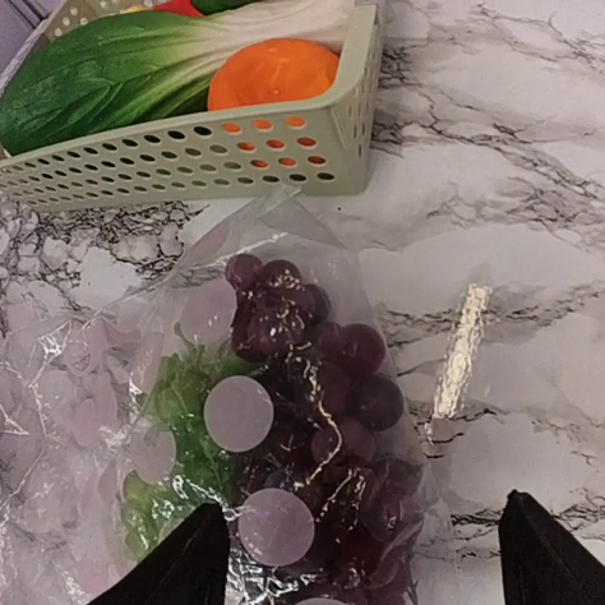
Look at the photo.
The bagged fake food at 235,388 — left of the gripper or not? yes
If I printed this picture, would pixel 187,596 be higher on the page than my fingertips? no
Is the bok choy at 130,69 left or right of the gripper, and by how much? left 0.13 m
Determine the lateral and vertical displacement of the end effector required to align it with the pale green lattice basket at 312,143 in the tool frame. left 0.02 m, up 0.07 m
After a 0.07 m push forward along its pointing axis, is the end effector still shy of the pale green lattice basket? yes
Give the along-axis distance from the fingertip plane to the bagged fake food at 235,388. 0.05 m
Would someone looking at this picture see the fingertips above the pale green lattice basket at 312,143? no
